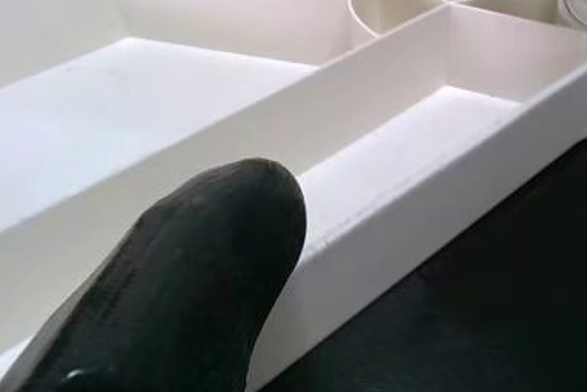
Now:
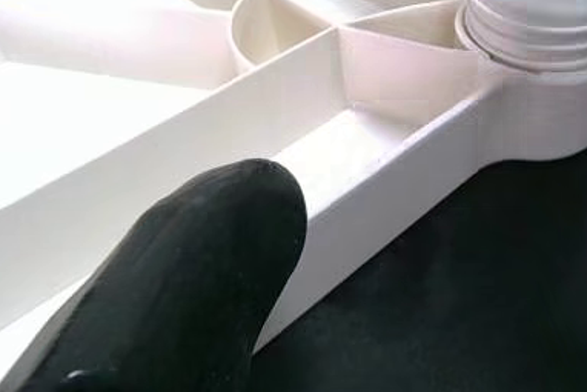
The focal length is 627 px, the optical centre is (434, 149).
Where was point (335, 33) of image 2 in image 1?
[447, 10]
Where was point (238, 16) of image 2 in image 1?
out of view
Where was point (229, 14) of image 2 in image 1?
out of view
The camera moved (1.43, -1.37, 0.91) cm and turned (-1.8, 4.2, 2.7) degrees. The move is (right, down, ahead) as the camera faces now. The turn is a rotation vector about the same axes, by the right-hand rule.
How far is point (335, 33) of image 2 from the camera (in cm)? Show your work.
Same point in image 1: (447, 10)
Lens distortion: small
With the camera's turn undone = (447, 10) rotated by (1.8, -4.2, -2.7) degrees = (394, -10)
Disparity in x = 394 - 335 = 59 px
Pixels from centre = 394 - 434 = -40 px
Depth = (focal length * move right - pixels from centre * move ahead) / disparity = (627 * 1.43 - (-40) * 0.91) / 59 = (896.61 - (-36.4)) / 59 = 933.01 / 59 = 15.8 cm
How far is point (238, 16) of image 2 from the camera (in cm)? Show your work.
Same point in image 1: out of view, so can't triangulate
Depth by eye ≈ 17.5 cm
